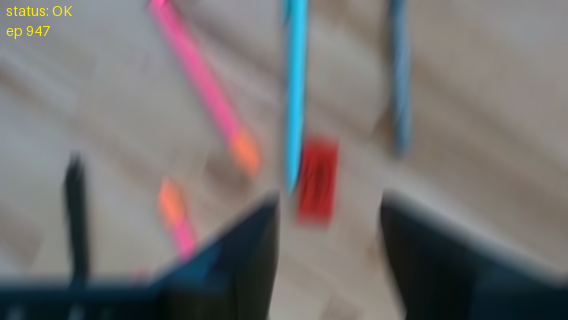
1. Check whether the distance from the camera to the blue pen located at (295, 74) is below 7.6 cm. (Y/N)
N
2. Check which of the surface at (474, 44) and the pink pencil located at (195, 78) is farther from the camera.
The pink pencil located at (195, 78), it's more distant.
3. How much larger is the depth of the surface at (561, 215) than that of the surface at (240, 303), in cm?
11.3 cm more distance.
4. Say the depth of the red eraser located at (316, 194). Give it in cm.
Around 20.0 cm.
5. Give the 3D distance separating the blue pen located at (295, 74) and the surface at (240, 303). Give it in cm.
The distance is about 14.6 cm.
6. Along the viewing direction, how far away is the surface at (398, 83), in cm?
I'd estimate 17.6 cm.
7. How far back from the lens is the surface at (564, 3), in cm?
About 15.7 cm.
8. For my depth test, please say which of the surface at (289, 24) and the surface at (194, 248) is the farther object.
Farther: the surface at (194, 248)
